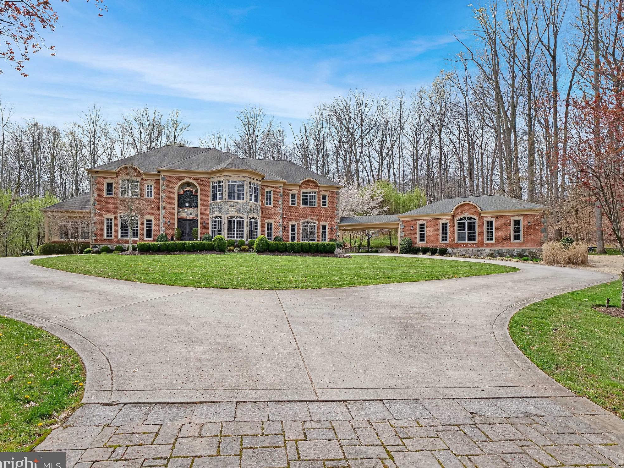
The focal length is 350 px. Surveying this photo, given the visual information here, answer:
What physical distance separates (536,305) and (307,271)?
7.05 meters

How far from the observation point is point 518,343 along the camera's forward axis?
523 centimetres

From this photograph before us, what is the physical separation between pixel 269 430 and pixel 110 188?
100 ft

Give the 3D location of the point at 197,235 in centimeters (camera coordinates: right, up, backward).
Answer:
(-921, -12, -2802)

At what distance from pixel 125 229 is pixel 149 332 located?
86.8 ft

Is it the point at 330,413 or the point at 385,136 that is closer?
the point at 330,413

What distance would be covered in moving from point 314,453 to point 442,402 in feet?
4.98

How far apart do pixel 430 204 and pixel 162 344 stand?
96.5 feet

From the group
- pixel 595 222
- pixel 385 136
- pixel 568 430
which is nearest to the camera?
pixel 568 430

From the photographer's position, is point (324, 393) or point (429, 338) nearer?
point (324, 393)

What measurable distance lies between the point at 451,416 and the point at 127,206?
2751cm

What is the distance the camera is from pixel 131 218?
27083 millimetres

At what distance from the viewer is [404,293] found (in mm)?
8923

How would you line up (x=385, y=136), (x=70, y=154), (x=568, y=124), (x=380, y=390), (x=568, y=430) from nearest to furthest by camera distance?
(x=568, y=430)
(x=380, y=390)
(x=568, y=124)
(x=70, y=154)
(x=385, y=136)

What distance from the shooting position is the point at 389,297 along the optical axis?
8278 millimetres

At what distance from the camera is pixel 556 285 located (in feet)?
36.8

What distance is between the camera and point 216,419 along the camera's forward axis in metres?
2.90

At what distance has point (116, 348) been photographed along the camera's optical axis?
14.6ft

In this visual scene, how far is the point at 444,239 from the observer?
29.2 metres

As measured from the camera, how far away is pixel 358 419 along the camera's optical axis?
9.76 feet

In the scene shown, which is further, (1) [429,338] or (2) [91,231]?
(2) [91,231]

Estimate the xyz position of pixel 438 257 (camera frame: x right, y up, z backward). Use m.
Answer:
(9.15, -1.68, -25.46)

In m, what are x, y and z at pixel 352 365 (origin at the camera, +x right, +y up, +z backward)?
(0.48, -1.58, -4.20)
